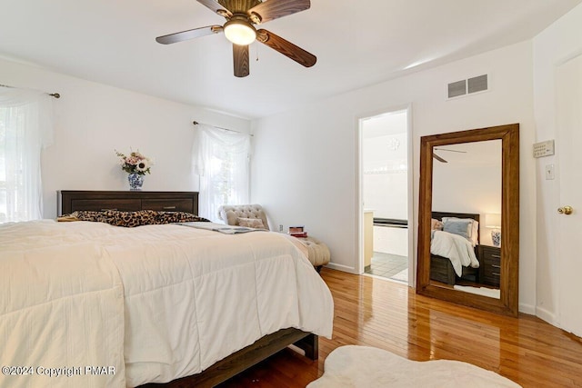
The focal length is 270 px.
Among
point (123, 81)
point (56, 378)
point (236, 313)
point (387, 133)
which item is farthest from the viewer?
point (387, 133)

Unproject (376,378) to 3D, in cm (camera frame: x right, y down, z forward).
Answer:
(51, 110, 164)

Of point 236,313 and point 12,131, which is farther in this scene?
point 12,131

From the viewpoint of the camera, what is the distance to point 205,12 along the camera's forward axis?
217 centimetres

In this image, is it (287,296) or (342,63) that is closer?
(287,296)

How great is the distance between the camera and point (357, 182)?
3.81 m

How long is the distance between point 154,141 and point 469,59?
4122mm

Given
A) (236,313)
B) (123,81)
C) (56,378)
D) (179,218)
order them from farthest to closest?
1. (123,81)
2. (179,218)
3. (236,313)
4. (56,378)

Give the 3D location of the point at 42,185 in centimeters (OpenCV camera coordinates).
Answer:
(-282, -9, 310)

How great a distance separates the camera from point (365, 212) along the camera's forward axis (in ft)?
14.0

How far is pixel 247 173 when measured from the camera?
17.2ft

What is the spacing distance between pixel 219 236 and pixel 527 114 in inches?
120

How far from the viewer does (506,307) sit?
2.58 meters

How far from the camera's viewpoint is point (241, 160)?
512cm

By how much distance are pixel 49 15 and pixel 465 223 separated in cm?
425

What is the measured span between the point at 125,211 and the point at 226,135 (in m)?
2.15

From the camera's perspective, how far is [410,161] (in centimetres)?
331

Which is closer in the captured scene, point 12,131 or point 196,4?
point 196,4

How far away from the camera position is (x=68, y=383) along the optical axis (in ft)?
2.85

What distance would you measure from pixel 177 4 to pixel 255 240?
1890 millimetres

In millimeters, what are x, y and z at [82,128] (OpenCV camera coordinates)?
(-2592, -813, 3398)

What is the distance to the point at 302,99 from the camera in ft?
13.7

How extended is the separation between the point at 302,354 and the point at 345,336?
42 centimetres
